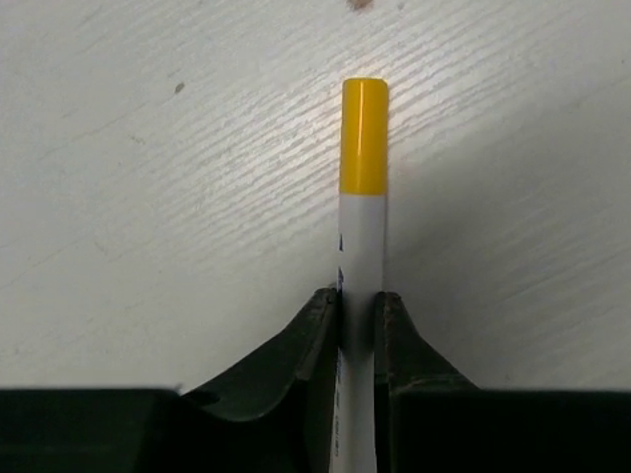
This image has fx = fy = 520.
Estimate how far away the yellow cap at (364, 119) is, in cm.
13.7
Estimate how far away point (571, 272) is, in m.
0.15
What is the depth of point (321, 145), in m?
0.15
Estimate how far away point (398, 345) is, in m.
0.10
